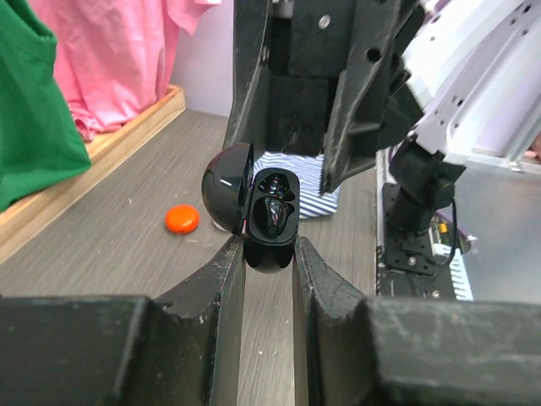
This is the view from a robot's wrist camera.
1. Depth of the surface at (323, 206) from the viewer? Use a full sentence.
The distance from the camera to the surface at (323, 206) comes out to 0.528m.
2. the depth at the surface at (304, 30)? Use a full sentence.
In this image, the depth of the surface at (304, 30) is roughly 0.193m.
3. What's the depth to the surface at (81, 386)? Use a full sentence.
The surface at (81, 386) sits 0.029m from the camera.
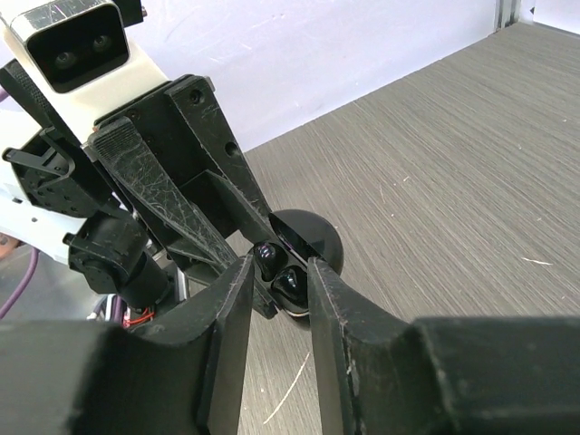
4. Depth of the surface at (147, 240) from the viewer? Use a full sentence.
The distance from the camera to the surface at (147, 240) comes out to 0.423m.
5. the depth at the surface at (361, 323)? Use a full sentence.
In this image, the depth of the surface at (361, 323) is roughly 0.078m.
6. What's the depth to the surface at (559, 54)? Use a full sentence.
The surface at (559, 54) sits 0.545m from the camera.
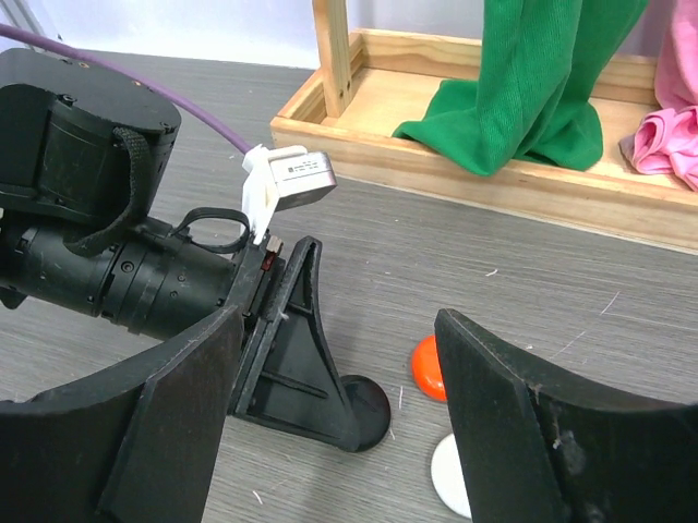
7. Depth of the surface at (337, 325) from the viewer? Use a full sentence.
The distance from the camera to the surface at (337, 325) comes out to 0.342m.
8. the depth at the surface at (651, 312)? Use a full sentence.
In this image, the depth of the surface at (651, 312) is roughly 0.326m.
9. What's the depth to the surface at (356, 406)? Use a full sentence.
The surface at (356, 406) sits 0.275m from the camera.
